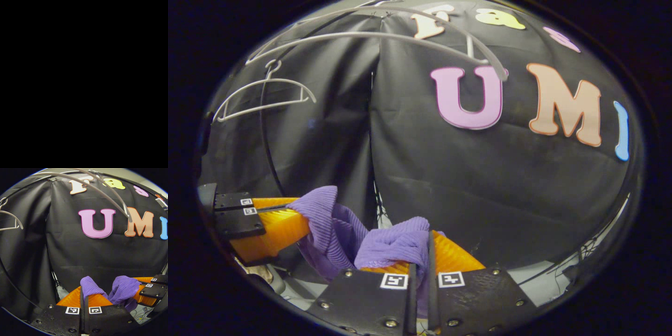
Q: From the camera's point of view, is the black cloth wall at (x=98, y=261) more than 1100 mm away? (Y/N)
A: N
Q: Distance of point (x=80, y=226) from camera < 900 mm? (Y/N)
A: Y
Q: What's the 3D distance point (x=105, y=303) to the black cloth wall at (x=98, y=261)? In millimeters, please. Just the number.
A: 548
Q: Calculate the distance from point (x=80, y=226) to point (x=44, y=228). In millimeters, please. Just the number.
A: 333
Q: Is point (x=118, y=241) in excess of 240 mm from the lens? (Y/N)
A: Y
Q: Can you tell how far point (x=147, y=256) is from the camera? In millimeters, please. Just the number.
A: 505
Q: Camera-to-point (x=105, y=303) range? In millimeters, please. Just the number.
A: 75
